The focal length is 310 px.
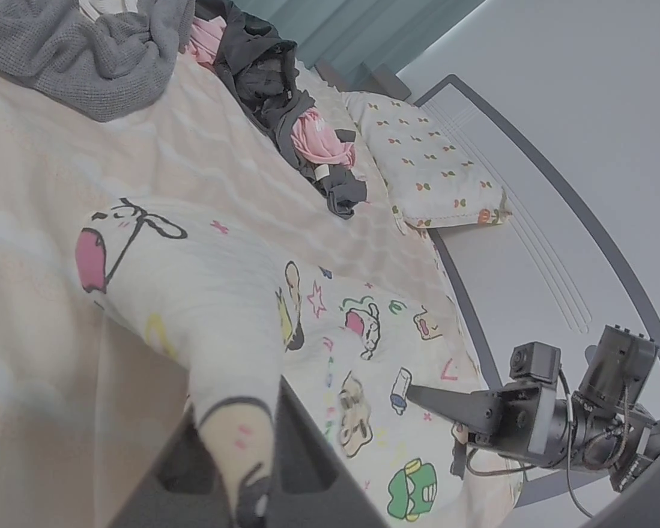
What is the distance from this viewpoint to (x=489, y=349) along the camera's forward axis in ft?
2.834

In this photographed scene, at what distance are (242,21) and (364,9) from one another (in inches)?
45.27

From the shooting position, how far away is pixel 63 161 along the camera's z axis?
152 millimetres

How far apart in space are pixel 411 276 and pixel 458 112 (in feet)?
2.911

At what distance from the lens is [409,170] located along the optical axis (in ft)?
2.889

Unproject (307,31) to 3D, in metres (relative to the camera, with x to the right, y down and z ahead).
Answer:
(-0.048, -1.058, 1.200)

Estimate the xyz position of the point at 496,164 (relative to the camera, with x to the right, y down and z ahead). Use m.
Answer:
(0.585, -0.315, 1.016)

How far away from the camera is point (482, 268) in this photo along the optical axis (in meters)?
0.952

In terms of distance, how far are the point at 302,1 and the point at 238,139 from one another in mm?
1199

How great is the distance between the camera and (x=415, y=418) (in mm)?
219

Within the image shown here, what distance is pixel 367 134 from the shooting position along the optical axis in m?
0.984

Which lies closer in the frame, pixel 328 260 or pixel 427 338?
pixel 427 338

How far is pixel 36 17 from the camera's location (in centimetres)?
11.8

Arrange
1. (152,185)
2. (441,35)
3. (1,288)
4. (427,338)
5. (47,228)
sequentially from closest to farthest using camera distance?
(1,288) < (47,228) < (152,185) < (427,338) < (441,35)

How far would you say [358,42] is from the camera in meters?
1.330

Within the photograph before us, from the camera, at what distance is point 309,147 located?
0.451 metres

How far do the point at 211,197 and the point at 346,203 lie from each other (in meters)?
0.296

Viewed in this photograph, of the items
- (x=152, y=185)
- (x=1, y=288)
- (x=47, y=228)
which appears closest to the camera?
(x=1, y=288)

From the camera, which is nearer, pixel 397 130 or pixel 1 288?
pixel 1 288

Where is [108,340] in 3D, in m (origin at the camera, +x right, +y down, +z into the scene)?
(-0.119, 0.048, 0.144)

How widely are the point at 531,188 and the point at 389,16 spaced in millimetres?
1044

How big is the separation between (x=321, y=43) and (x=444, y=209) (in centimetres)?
105.0

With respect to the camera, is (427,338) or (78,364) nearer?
(78,364)
